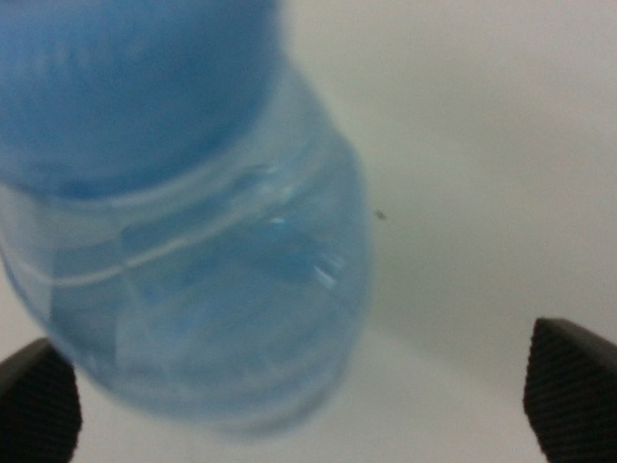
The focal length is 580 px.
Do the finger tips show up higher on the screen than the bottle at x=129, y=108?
No.
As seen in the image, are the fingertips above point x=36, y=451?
Yes.
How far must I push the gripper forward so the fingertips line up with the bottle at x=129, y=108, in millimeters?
134 millimeters more.
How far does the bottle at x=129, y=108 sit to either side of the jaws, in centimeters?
Probably 7 centimeters left.
